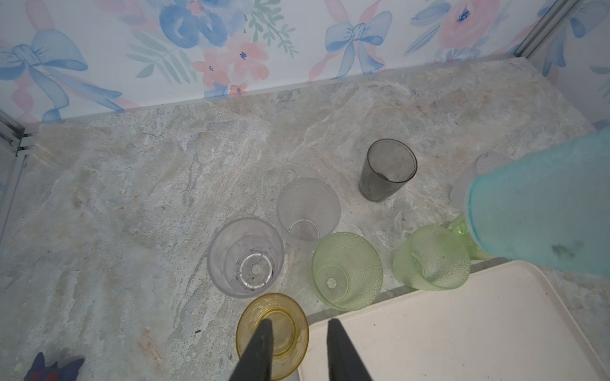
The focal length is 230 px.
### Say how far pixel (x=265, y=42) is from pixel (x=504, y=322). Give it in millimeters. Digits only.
582

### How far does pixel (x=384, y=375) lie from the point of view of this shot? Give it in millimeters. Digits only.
278

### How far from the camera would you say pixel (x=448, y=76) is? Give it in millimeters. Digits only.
561

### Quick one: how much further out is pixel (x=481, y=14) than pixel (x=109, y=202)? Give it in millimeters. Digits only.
171

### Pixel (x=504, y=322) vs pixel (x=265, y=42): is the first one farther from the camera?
no

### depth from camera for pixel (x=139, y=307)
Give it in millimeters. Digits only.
298

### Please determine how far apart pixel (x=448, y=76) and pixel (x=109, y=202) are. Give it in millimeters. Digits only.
740

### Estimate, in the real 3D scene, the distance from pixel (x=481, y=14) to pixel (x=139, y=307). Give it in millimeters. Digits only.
844

